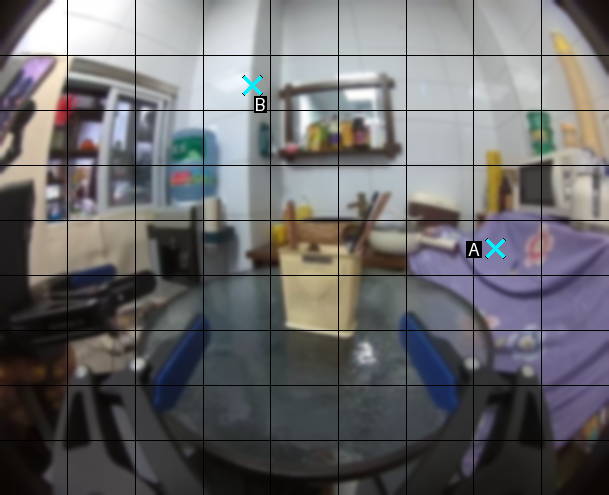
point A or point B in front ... point A
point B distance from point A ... 150.5 cm
